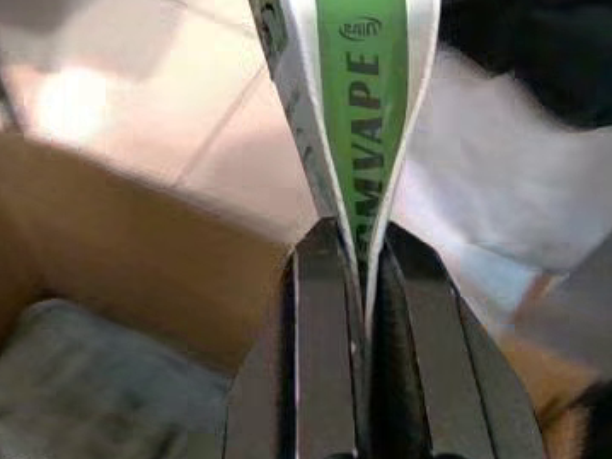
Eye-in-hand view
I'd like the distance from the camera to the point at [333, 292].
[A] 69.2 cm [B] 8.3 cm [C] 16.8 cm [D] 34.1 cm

[B]

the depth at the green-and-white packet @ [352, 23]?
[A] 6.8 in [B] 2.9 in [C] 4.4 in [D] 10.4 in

[C]

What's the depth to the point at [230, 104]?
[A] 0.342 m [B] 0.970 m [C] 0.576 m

[B]

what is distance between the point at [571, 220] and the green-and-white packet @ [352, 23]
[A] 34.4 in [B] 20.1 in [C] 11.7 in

[B]

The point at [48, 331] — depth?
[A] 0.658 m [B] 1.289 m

[A]

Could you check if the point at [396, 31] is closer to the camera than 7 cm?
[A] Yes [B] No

[B]

